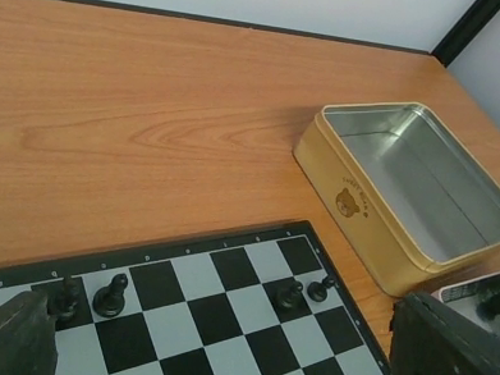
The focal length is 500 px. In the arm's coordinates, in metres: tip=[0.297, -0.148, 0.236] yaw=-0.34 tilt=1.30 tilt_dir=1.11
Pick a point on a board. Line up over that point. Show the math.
Board: at (202, 365)
Where the gripper would land: below the image
Error right in the image ≈ 0.074 m
Error up in the image ≈ 0.090 m
Image right, in the arm's axes = (cos(yaw), sin(yaw)) = (cos(-0.34), sin(-0.34)) = (0.943, -0.333)
Image up, in the arm's axes = (-sin(yaw), cos(yaw)) = (0.333, 0.943)
Move = error right × image right + error up × image up = 0.074 × (0.943, -0.333) + 0.090 × (0.333, 0.943) = (0.100, 0.060) m
New position = tip + move = (0.297, -0.148) + (0.100, 0.060) = (0.397, -0.088) m
Distance to move = √(0.100² + 0.060²) = 0.117 m
Lined up before moving (within 0.02 m)? 0.117 ≥ 0.02, so no
